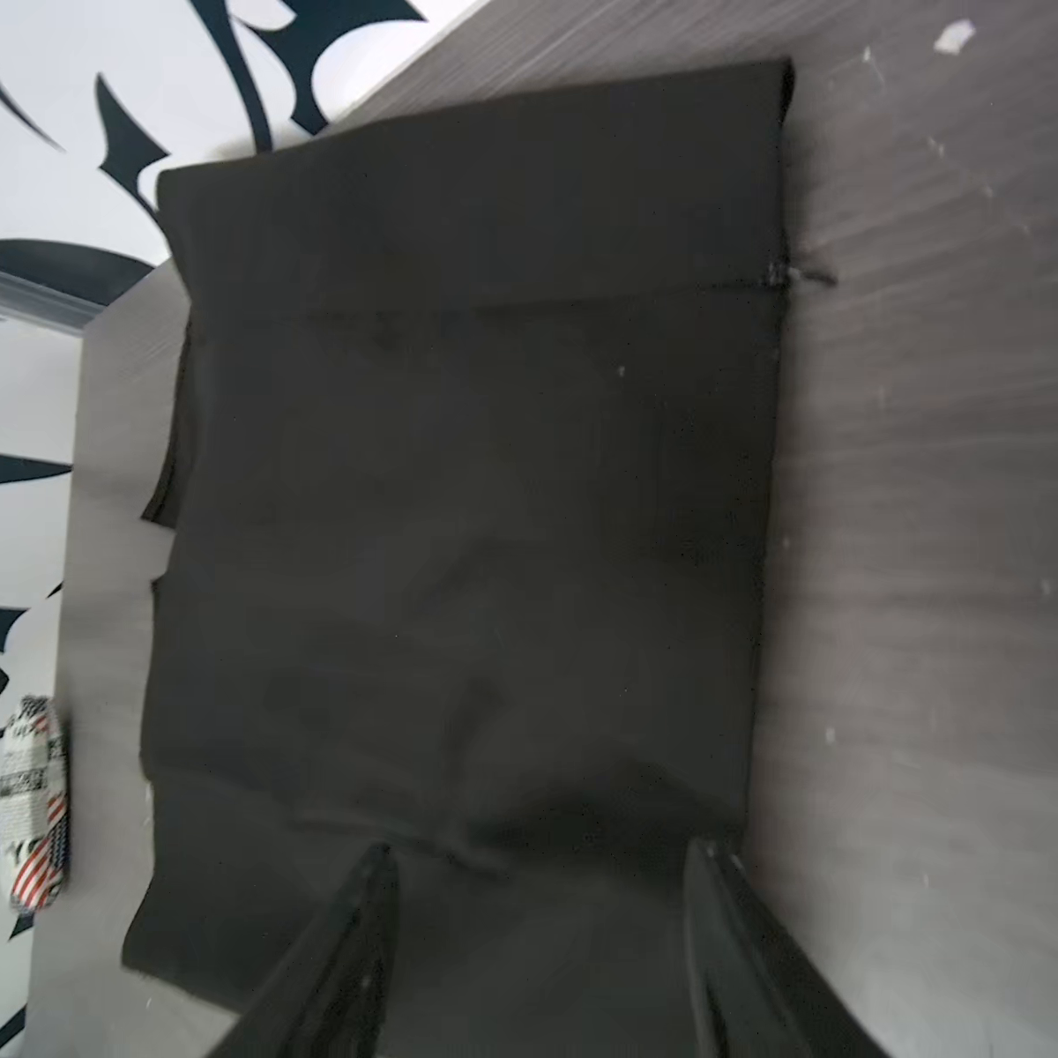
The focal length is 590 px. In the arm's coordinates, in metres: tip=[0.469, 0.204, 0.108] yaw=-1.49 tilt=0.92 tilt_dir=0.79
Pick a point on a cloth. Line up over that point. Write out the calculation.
Cloth: pixel (461, 497)
Where the gripper would land: (716, 793)
Error right in the picture ≈ -0.077 m
Error up in the picture ≈ 0.078 m
Picture right, in the arm's axes = (cos(yaw), sin(yaw)) = (cos(-1.49), sin(-1.49)) = (0.081, -0.997)
Picture up, in the arm's axes = (-sin(yaw), cos(yaw)) = (0.997, 0.081)
Move = error right × picture right + error up × picture up = -0.077 × (0.081, -0.997) + 0.078 × (0.997, 0.081) = (0.072, 0.083) m
New position = tip + move = (0.469, 0.204) + (0.072, 0.083) = (0.541, 0.287) m
Distance to move = √(0.072² + 0.083²) = 0.110 m
Lined up before the move (within 0.02 m)? 0.110 ≥ 0.02, so no
